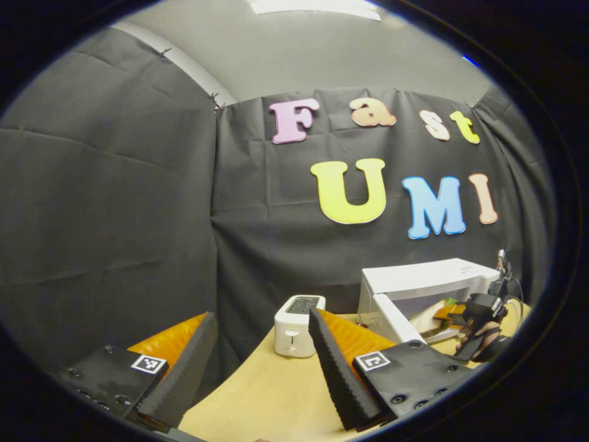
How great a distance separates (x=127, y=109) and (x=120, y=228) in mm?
534

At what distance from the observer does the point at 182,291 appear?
0.620 m

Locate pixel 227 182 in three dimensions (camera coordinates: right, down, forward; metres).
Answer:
(-0.343, -0.229, 0.957)

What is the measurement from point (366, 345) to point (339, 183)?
34.12 inches

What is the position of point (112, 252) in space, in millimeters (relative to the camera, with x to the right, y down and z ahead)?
(-520, 105, 379)

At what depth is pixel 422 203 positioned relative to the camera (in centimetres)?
80.5

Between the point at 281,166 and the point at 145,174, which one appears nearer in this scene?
the point at 145,174

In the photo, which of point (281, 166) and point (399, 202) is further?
point (281, 166)

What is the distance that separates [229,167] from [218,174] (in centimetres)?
7.4

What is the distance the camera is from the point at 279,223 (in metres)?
0.890

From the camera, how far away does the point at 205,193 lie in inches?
34.06

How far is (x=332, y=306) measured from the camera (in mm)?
822

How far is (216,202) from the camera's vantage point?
3.076 feet

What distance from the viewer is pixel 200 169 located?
0.857m

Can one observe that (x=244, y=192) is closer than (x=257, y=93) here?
Yes

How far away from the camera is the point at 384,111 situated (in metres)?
0.917

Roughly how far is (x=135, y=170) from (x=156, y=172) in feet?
0.321

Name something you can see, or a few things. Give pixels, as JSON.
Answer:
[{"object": "counter", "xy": [265, 393]}]
